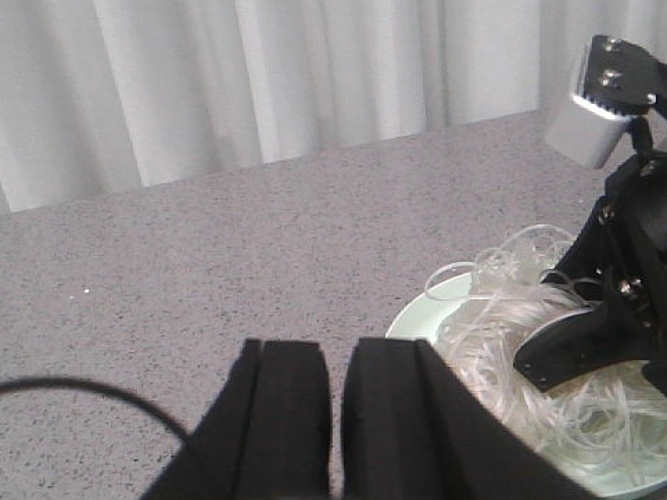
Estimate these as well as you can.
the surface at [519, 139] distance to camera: 68 cm
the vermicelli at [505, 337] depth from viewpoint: 33 cm
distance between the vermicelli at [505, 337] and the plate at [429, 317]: 11 cm
